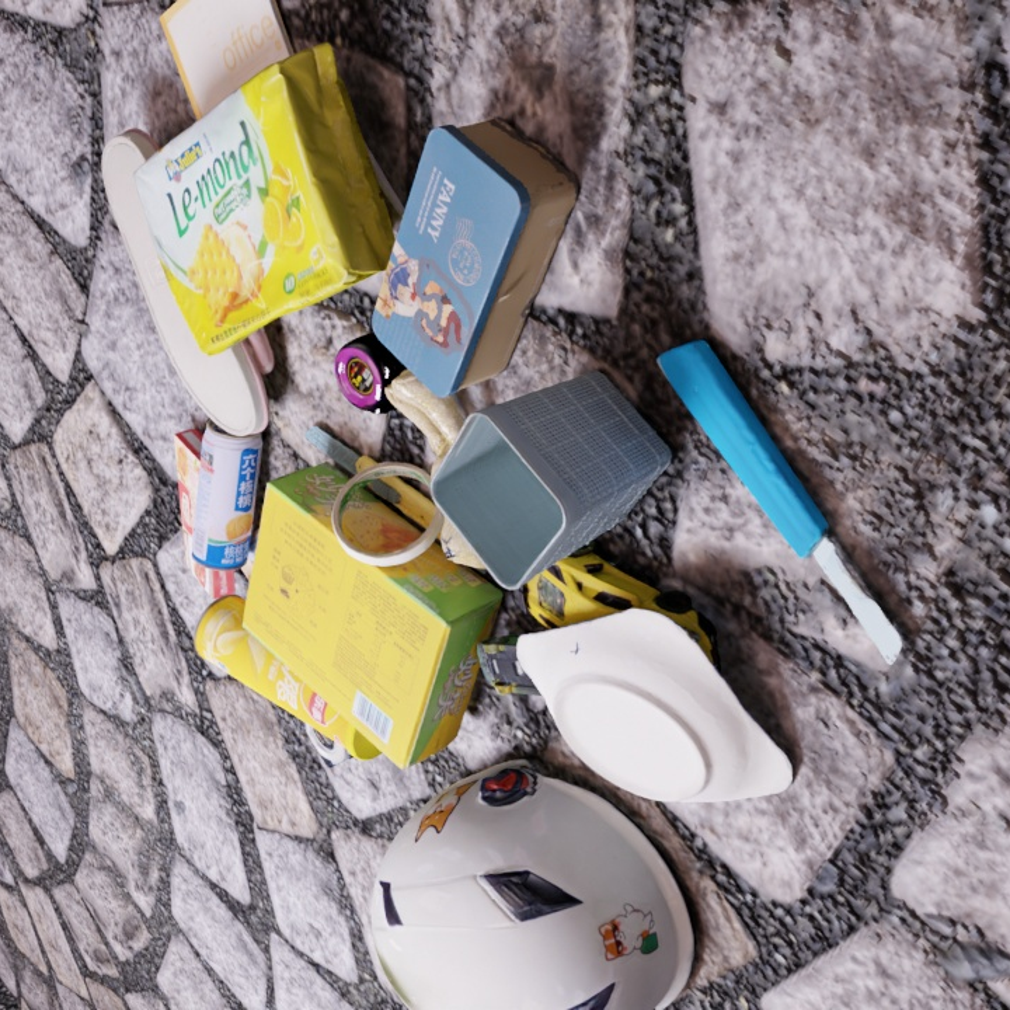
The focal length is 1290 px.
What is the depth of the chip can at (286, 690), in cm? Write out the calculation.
Opposite edges: (215, 600), (360, 759)
Real span across the view ≈ 19.5 cm
Span in pixels = √((360 - 215)² + (759 - 600)²) = 215 px
Depth = focal length × real span / span in pixels = 1290 × 19.5 / 215 = 117.0 cm
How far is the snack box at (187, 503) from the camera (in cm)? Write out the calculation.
Opposite edges: (175, 434), (220, 598)
Real span across the view ≈ 16.5 cm
Span in pixels = √((220 - 175)² + (598 - 434)²) = 170 px
Depth = focal length × real span / span in pixels = 1290 × 16.5 / 170 = 125.2 cm
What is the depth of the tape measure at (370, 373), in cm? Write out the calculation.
Opposite edges: (337, 352), (393, 408)
Real span across the view ≈ 5.9 cm
Span in pixels = √((393 - 337)² + (408 - 352)²) = 79 px
Depth = focal length × real span / span in pixels = 1290 × 5.9 / 79 = 96.3 cm
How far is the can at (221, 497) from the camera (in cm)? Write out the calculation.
Opposite edges: (233, 435), (217, 569)
Real span across the view ≈ 12.2 cm
Span in pixels = √((233 - 217)² + (569 - 435)²) = 135 px
Depth = focal length × real span / span in pixels = 1290 × 12.2 / 135 = 116.6 cm
